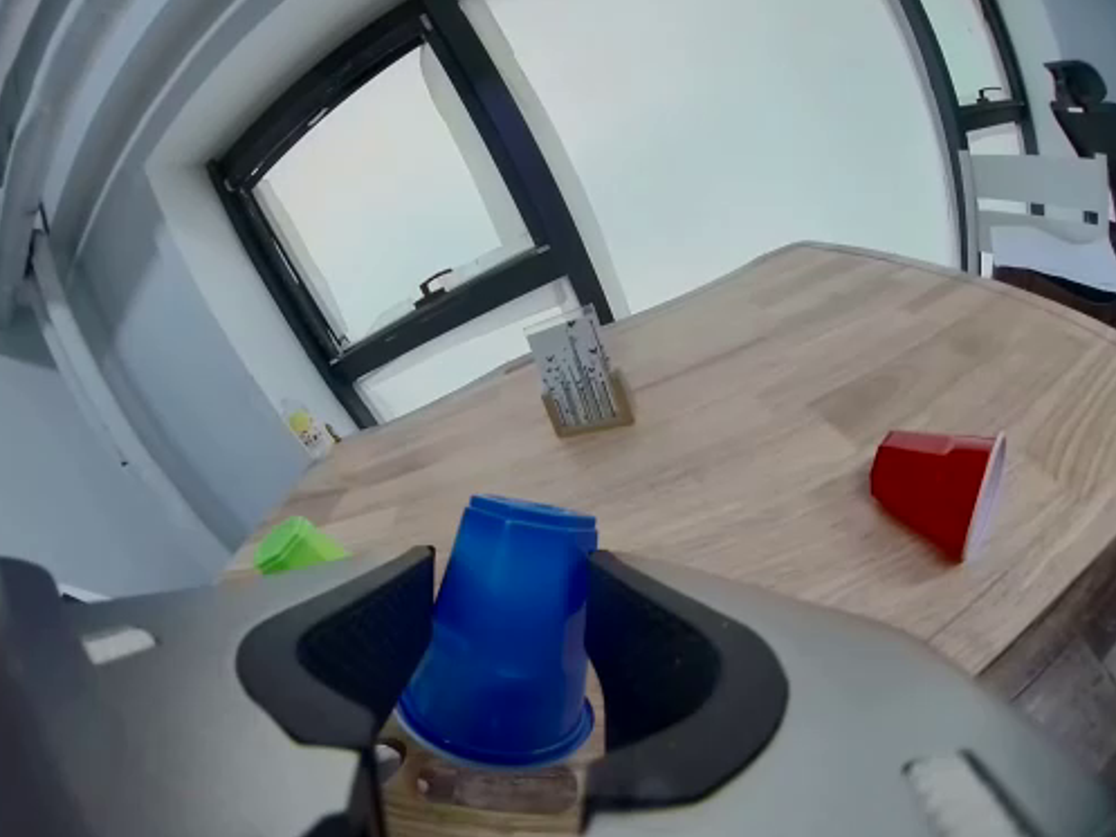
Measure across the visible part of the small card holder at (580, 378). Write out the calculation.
Real size: about 8.7 cm
Opposite edges: (542, 390), (609, 363)
Size in pixels = sqrt((609 - 542)^2 + (390 - 363)^2) = 72 px
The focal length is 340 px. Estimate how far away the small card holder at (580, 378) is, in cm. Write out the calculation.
Distance from the camera = focal length * real size / size in pixels = 340 * 8.7 / 72 = 41.1 cm
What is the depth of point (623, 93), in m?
0.734
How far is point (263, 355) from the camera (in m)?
0.892
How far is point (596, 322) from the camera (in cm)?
36.9
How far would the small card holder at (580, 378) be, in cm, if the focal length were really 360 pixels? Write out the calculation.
Distance from the camera = focal length * real size / size in pixels = 360 * 8.7 / 72 = 43.5 cm
